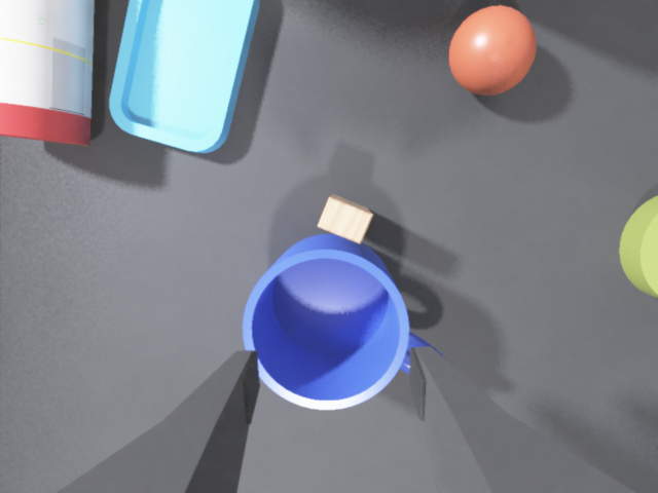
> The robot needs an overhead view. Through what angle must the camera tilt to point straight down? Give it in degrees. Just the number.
8
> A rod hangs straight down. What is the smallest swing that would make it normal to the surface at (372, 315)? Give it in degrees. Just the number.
0
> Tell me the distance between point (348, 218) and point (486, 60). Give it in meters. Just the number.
0.103
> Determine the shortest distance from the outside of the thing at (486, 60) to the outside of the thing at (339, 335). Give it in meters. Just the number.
0.101
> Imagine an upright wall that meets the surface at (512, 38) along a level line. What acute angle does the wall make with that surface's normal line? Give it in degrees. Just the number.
9
